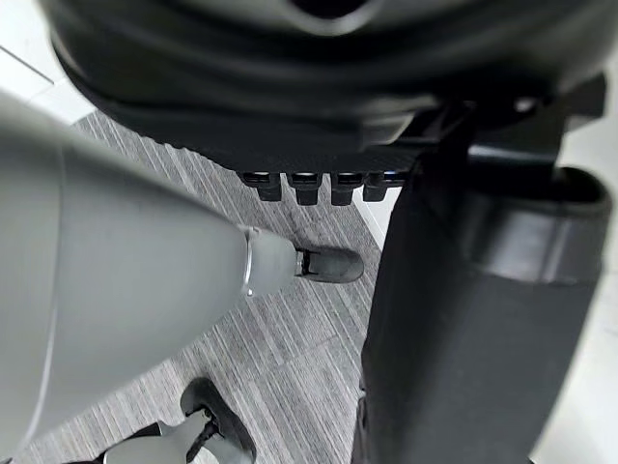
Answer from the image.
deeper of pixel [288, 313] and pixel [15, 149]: pixel [288, 313]
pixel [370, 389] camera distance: 3.1 in
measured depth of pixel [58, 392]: 2.8 in
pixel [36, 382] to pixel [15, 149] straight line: 2.1 in
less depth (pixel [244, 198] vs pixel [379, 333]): pixel [379, 333]
